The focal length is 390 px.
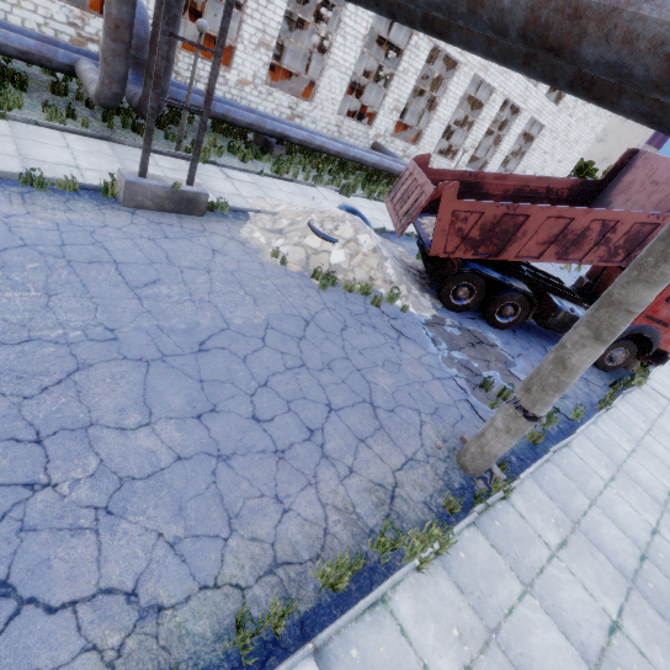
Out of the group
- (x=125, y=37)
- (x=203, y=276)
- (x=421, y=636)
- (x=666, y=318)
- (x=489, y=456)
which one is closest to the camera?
(x=421, y=636)

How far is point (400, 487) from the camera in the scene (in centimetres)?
561

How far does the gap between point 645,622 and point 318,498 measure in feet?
16.7

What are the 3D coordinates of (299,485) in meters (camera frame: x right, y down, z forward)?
(-0.43, 1.88, 4.97)

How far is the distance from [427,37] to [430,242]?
17227 mm

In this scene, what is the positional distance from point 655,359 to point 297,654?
13.9m

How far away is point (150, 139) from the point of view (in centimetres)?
795

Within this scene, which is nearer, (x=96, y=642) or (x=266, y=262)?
(x=96, y=642)

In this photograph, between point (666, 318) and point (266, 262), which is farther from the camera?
point (666, 318)

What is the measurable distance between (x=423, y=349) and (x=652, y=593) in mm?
5518

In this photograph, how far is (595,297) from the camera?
12.9m

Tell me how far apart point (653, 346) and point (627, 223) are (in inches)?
186

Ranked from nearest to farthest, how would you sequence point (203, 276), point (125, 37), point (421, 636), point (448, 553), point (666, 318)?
point (421, 636)
point (448, 553)
point (203, 276)
point (125, 37)
point (666, 318)

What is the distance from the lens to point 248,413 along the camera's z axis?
18.1ft

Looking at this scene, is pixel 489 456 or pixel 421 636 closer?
pixel 421 636

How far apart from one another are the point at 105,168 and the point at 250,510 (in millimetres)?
8783

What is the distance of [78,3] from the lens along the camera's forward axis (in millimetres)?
15631

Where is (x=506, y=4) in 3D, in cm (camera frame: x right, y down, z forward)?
(112, -216, 251)

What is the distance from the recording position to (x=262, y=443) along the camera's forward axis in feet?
17.1

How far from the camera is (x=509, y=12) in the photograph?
253 cm

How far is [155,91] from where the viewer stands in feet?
24.4

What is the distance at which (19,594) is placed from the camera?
10.6 feet

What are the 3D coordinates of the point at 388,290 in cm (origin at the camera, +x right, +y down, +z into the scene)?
(142, -120, 1033)
